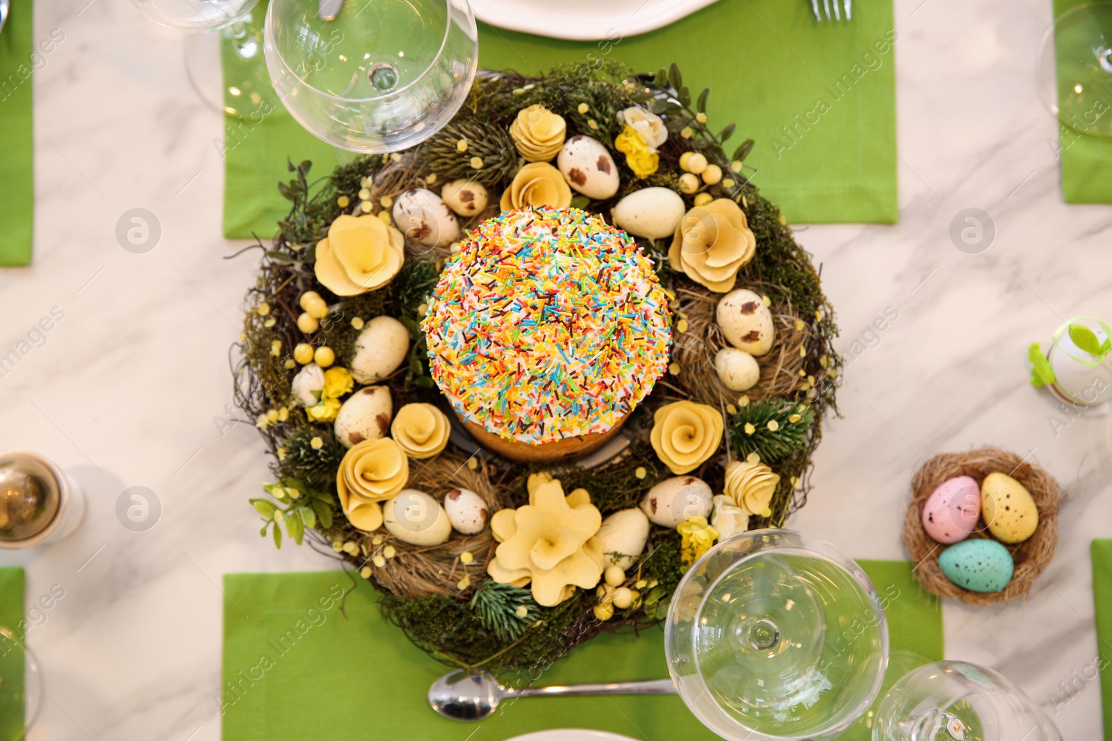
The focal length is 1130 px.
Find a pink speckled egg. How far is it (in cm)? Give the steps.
Location: (952, 510)
Edge pixels: (935, 539), (970, 478)
Size in pixels = √((970 - 935)² + (539 - 478)²) = 70 px
True size ≈ 4.9 cm
Distance from the camera = focal length × true size / size in pixels = 1130 × 4.9 / 70 = 79.1 cm
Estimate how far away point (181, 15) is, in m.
0.779
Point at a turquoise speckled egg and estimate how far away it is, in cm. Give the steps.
Location: (978, 566)
Edge pixels: (939, 560), (1015, 570)
Size in pixels = √((1015 - 939)² + (570 - 560)²) = 77 px
True size ≈ 5.3 cm
Distance from the camera = focal length × true size / size in pixels = 1130 × 5.3 / 77 = 77.8 cm
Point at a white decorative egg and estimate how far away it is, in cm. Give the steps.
Location: (650, 212)
Edge pixels: (611, 217), (687, 209)
Size in pixels = √((687 - 611)² + (217 - 209)²) = 76 px
True size ≈ 4.7 cm
Distance from the camera = focal length × true size / size in pixels = 1130 × 4.7 / 76 = 69.9 cm
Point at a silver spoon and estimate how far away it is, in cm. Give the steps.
Location: (493, 694)
Edge pixels: (428, 698), (675, 687)
Size in pixels = √((675 - 428)² + (698 - 687)²) = 247 px
True size ≈ 17.1 cm
Distance from the camera = focal length × true size / size in pixels = 1130 × 17.1 / 247 = 78.2 cm
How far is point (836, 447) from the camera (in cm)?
81.7
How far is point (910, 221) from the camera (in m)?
0.831
